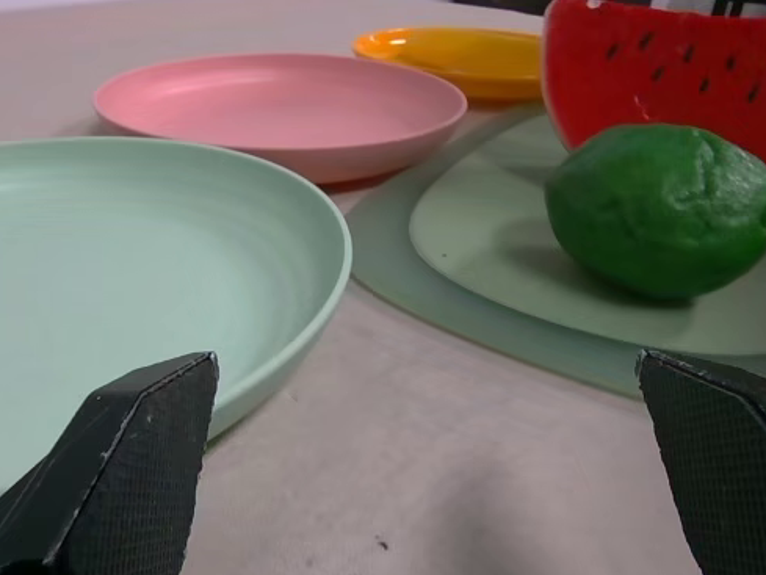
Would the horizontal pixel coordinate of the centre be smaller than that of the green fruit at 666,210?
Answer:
yes
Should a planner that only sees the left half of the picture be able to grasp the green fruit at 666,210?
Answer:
no
